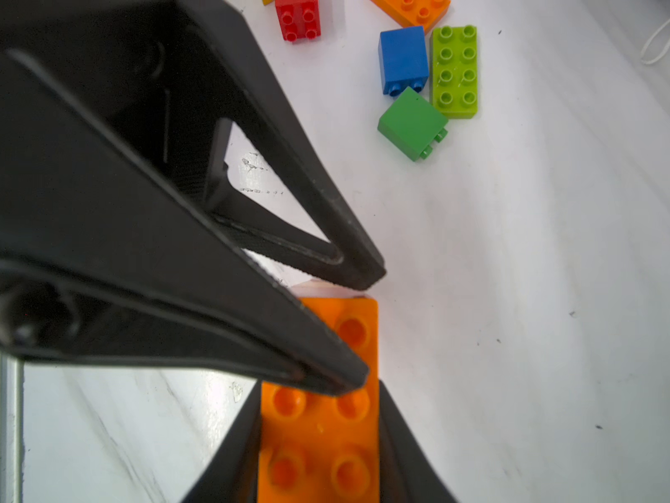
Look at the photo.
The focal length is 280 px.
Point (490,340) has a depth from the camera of 8.1in.
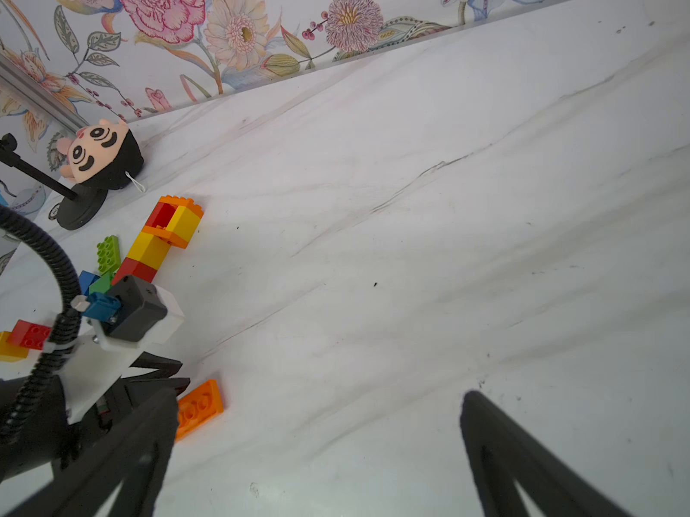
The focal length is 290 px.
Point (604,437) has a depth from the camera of 8.4in.
